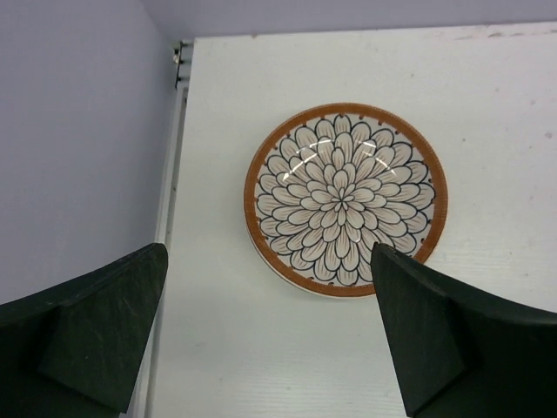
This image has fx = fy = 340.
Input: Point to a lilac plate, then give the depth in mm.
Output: There isn't a lilac plate in this view.
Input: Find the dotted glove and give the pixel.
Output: I can't tell, because I don't see any dotted glove.
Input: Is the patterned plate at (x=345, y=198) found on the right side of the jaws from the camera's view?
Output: Yes
